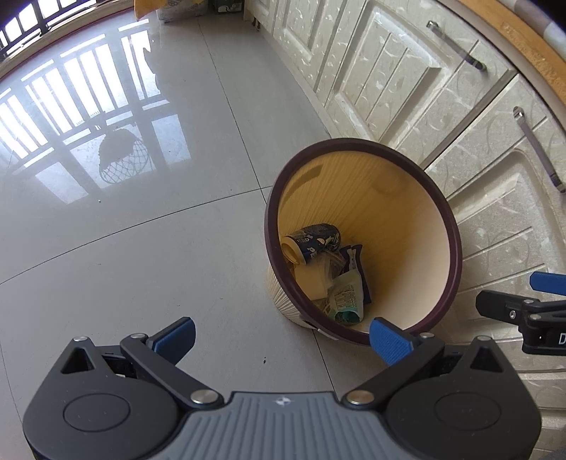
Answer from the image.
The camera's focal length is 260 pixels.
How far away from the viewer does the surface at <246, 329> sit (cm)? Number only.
47.5
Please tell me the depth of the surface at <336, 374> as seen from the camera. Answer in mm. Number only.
474
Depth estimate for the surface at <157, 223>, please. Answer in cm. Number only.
50.4
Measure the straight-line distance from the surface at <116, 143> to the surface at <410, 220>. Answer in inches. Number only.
27.6
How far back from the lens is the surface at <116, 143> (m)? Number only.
0.545
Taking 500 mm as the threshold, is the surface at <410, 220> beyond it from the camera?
No.
